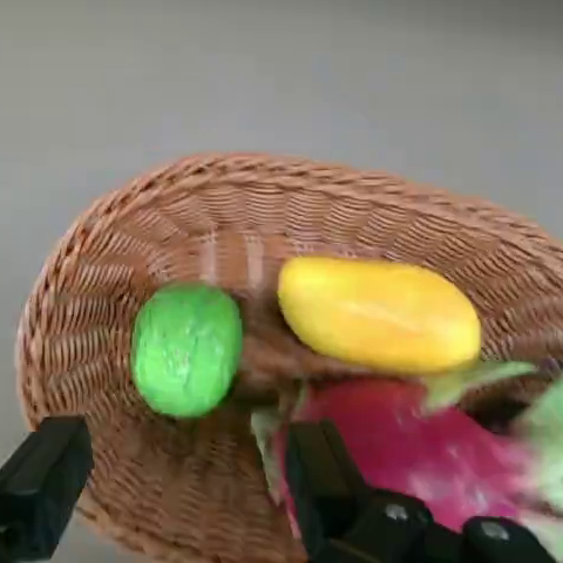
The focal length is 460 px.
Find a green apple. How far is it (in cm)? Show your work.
Location: (187, 351)
Opposite edges: (186, 284), (186, 418)
Size in pixels = 418 - 284 = 134 px
Physical size ≈ 7.3 cm
Depth = focal length * physical size / size in pixels = 460 * 7.3 / 134 = 25.1 cm
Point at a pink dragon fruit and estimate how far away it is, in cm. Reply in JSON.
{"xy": [428, 453], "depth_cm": 20.7}
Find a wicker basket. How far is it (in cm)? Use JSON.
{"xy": [242, 171], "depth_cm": 24.2}
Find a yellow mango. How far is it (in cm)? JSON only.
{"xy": [379, 316], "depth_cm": 24.8}
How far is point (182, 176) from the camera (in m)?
0.244
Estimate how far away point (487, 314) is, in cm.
29.8
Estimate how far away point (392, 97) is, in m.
0.306
